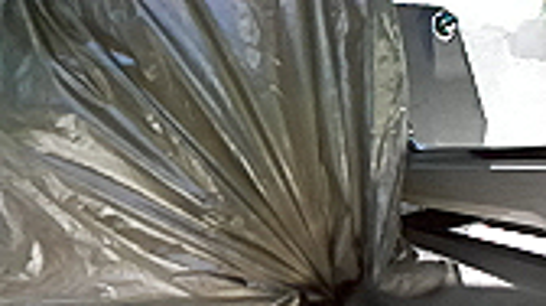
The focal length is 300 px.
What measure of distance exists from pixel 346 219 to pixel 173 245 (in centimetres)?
8.3

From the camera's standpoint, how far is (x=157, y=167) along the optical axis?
137 mm

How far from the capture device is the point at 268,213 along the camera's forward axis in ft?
0.44

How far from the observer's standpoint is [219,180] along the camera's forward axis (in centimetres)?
13.4

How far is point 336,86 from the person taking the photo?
14.2cm

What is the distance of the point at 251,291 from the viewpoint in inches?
5.61

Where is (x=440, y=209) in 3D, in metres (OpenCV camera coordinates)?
(0.117, 0.040, 0.206)

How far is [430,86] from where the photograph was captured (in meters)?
0.54

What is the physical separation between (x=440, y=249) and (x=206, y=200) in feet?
0.57

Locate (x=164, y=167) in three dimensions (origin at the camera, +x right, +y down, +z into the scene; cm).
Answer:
(-5.0, 0.7, 13.6)

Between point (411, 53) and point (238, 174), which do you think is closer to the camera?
point (238, 174)

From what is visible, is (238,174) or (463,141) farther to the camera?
(463,141)

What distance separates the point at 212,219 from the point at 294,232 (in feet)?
0.12

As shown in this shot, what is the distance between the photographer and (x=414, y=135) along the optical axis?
0.51 meters

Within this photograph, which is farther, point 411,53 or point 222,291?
point 411,53

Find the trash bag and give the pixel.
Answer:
(212,135)

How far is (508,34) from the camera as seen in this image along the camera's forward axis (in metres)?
1.07
